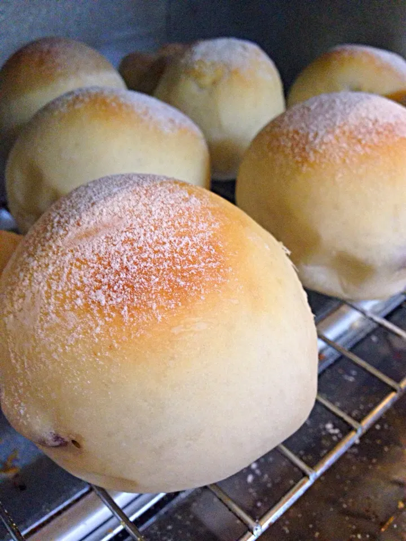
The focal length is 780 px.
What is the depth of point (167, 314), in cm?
24.1
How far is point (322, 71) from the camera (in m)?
0.389
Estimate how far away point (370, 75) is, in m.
0.380
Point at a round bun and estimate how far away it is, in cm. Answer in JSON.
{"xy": [98, 146], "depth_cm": 31.9}
